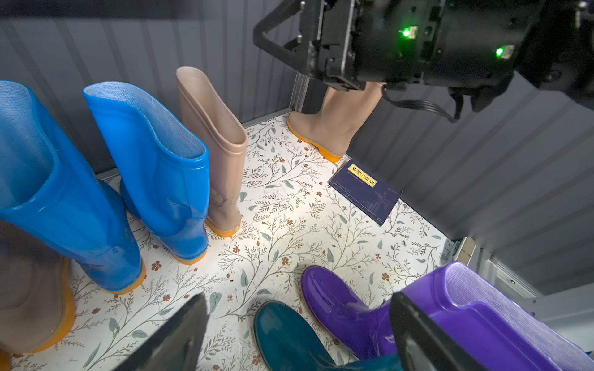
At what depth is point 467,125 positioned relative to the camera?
513mm

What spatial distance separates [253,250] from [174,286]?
0.494 ft

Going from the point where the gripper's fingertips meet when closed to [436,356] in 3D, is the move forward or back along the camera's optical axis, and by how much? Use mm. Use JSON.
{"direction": "back", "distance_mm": 31}

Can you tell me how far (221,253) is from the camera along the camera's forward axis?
425 mm

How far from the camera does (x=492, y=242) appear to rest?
58.3cm

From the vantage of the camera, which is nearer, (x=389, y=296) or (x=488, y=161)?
(x=389, y=296)

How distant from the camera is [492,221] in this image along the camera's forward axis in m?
0.562

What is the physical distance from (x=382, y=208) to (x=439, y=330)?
1.832 feet

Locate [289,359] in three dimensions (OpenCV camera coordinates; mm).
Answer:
(-11, 237, 301)

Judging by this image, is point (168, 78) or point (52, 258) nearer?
point (52, 258)

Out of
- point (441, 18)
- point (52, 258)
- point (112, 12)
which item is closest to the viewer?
point (441, 18)

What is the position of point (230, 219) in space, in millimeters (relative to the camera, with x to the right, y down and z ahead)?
(-127, 63, 400)

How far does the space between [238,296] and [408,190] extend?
59.3cm

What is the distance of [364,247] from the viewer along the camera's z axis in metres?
0.515

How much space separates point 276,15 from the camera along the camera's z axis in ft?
0.588

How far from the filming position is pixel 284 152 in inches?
25.88

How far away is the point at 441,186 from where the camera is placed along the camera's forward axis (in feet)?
2.018

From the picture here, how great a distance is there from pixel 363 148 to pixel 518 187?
0.402m

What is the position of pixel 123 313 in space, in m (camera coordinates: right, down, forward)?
(-0.277, 0.192, 0.331)

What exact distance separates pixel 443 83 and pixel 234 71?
1.813 ft

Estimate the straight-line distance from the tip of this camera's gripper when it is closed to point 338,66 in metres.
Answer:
0.152

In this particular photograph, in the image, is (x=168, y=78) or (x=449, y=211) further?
(x=449, y=211)

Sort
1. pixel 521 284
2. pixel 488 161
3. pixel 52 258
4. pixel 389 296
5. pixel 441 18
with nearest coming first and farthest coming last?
pixel 441 18 → pixel 52 258 → pixel 389 296 → pixel 488 161 → pixel 521 284

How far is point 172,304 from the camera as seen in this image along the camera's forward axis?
0.354 metres

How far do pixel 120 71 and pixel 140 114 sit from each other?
10.74 inches

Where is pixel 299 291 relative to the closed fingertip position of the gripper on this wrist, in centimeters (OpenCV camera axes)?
(0.4, 15.0, 32.1)

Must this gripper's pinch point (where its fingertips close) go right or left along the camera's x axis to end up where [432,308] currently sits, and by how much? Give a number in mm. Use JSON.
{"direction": "right", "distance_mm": 130}
